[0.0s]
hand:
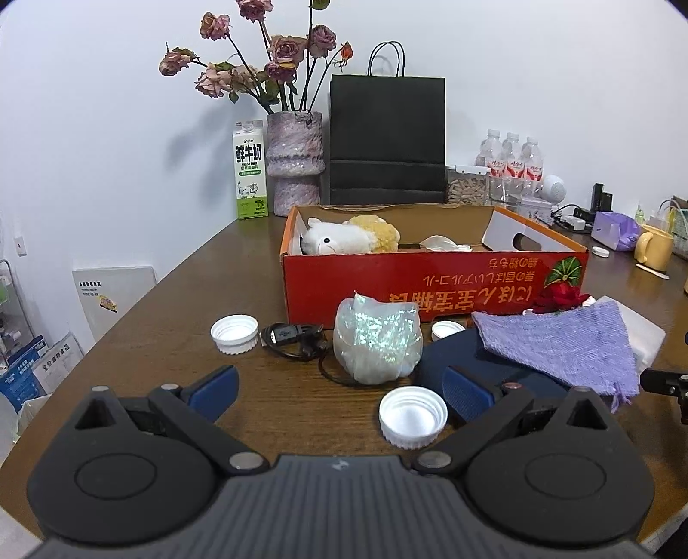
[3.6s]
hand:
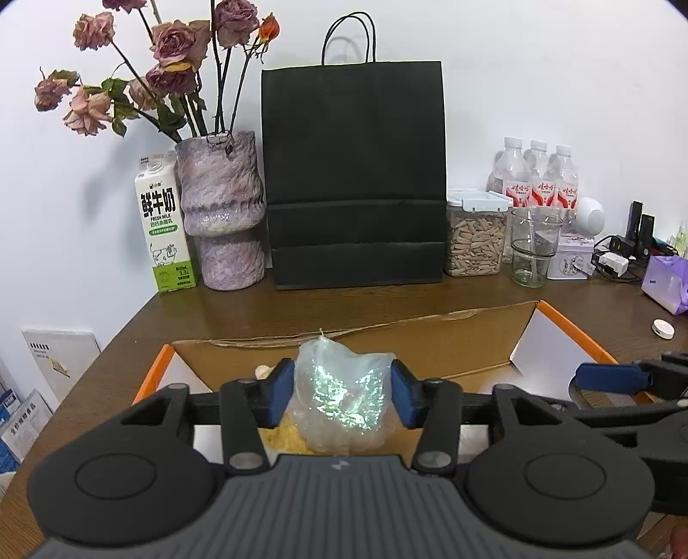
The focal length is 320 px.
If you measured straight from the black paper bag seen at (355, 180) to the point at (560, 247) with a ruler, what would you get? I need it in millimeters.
roughly 351 mm
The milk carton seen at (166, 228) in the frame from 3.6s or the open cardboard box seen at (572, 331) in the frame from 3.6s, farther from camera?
the milk carton
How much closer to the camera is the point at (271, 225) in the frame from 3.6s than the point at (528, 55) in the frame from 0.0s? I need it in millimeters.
151 mm
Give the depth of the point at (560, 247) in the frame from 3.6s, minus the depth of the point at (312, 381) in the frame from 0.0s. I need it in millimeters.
211 mm
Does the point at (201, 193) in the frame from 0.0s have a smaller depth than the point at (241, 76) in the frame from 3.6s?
no
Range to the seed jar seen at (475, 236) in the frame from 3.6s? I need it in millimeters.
roughly 455 mm
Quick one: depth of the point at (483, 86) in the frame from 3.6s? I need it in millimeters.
roughly 446 mm
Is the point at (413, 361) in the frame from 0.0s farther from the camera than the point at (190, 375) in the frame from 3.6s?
no
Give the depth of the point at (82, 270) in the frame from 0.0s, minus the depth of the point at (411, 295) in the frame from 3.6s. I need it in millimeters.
452 mm
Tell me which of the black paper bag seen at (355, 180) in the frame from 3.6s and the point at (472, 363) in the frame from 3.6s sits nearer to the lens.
the point at (472, 363) in the frame from 3.6s
